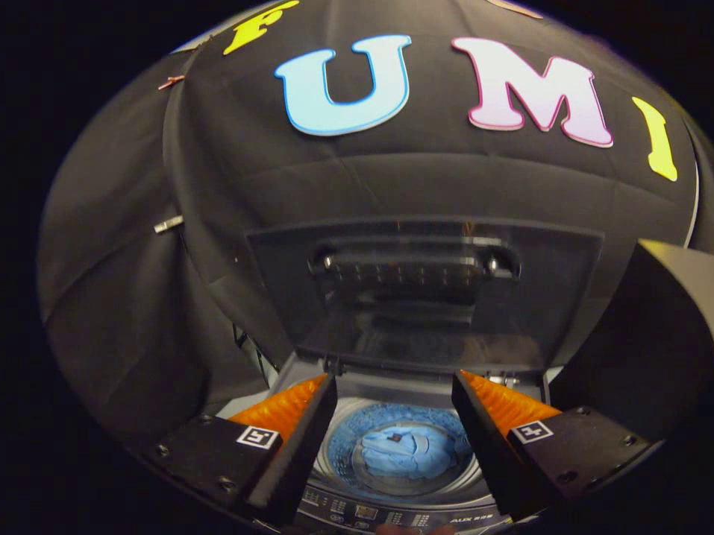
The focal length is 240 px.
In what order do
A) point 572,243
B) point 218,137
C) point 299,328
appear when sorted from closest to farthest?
point 572,243 → point 299,328 → point 218,137

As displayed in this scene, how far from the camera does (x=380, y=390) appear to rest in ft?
0.950

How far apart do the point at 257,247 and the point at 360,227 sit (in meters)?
0.124

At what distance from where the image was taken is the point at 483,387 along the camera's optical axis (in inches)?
4.31

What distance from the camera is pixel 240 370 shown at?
99.4 centimetres

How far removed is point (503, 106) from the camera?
31.1cm

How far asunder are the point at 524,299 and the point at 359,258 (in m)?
0.153

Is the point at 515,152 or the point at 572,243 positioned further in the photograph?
the point at 515,152

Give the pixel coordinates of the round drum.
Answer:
[347,446]

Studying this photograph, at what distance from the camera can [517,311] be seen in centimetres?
18.7

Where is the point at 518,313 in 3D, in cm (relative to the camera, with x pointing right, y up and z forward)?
(14.9, -4.8, 18.7)

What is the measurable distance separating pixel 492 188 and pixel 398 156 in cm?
20.2

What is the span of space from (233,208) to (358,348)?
1.960ft

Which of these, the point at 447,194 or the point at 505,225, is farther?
the point at 447,194

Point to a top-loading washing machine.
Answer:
(388, 513)

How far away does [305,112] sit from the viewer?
434 millimetres

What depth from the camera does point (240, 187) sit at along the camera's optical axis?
0.591 m

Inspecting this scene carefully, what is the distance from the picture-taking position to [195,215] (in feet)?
2.251

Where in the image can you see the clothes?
(406,451)

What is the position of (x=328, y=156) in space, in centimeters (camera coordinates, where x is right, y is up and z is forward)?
(-7.0, 27.7, 48.1)
